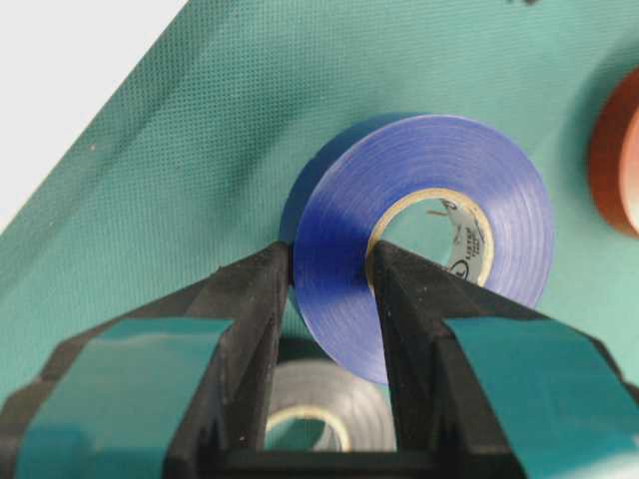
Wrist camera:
Measured from the camera, the spot at pixel column 74, row 170 is 7.2in away.
In camera coordinates, the spot at pixel column 408, row 230 has a depth of 8.8in.
From the lens, the spot at pixel column 570, row 32 is about 8.7in away.
The real-world distance between the spot at pixel column 529, row 54 and the spot at pixel column 118, row 135 is approximately 5.5in.
From where the picture was taken, the spot at pixel column 258, row 140 is about 7.8in away.
